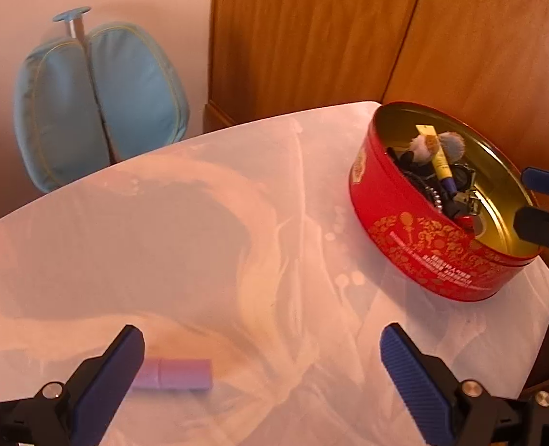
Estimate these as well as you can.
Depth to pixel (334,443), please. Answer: roughly 17.2 cm
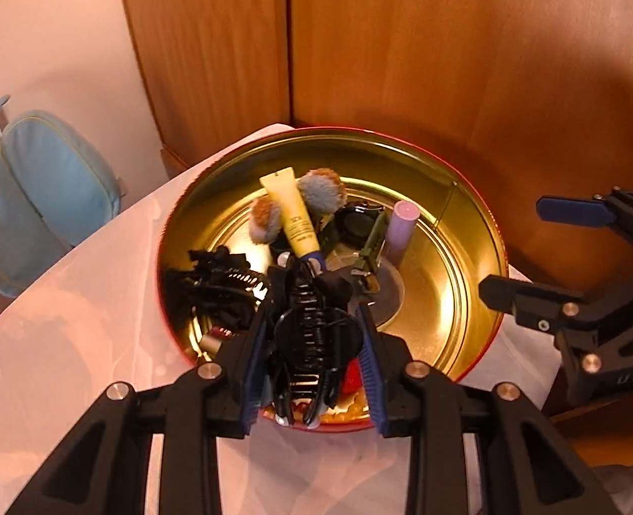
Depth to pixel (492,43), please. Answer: roughly 19.6 cm
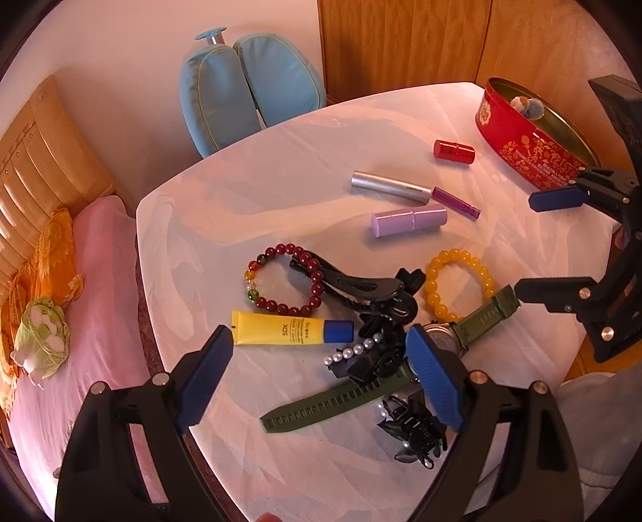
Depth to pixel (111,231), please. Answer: roughly 58.5 cm
